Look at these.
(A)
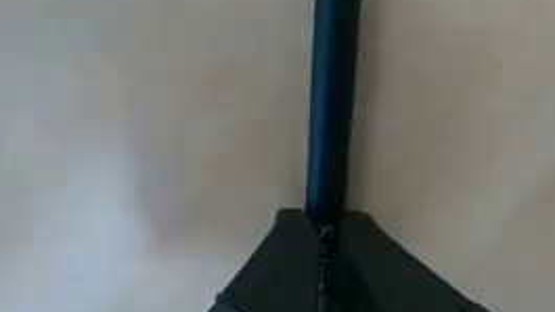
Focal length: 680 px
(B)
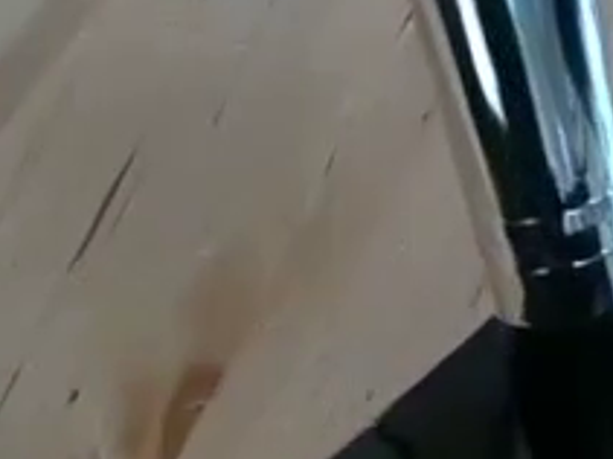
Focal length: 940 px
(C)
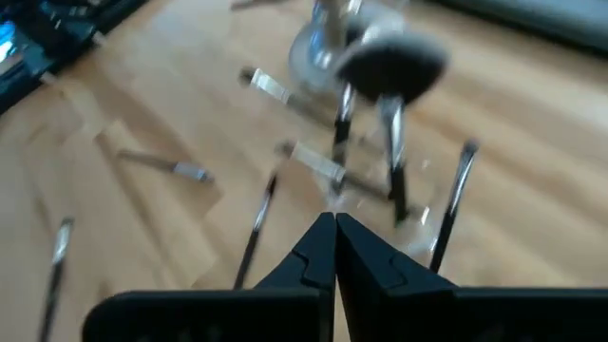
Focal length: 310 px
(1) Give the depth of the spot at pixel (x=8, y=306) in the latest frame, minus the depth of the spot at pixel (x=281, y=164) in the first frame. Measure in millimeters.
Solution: 241
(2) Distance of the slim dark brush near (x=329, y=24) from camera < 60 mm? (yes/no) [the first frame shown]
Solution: No.
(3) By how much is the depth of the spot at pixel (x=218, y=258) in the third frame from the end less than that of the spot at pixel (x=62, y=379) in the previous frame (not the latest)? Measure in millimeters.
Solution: 53
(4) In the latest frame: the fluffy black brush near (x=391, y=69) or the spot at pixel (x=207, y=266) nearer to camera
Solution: fluffy black brush near (x=391, y=69)
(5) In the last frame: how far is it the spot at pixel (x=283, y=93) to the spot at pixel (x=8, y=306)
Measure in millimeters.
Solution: 372
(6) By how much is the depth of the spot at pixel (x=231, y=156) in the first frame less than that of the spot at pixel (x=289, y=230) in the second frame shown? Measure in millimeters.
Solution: 75
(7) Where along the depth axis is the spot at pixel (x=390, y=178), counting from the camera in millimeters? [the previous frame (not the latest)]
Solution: 164
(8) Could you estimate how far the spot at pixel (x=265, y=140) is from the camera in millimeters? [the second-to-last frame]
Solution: 157
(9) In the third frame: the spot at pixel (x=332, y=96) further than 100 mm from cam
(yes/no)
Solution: Yes.
